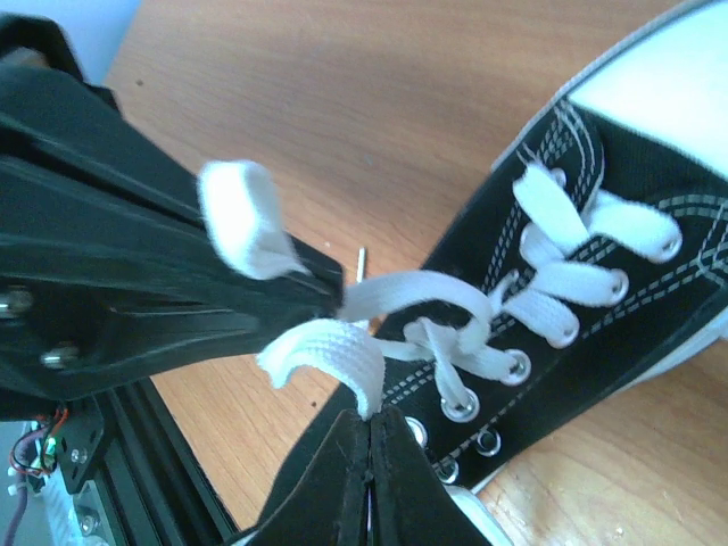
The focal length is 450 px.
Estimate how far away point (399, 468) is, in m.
0.064
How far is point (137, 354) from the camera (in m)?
0.103
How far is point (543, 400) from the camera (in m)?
0.126
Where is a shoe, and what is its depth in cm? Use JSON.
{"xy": [587, 249], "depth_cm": 11.6}
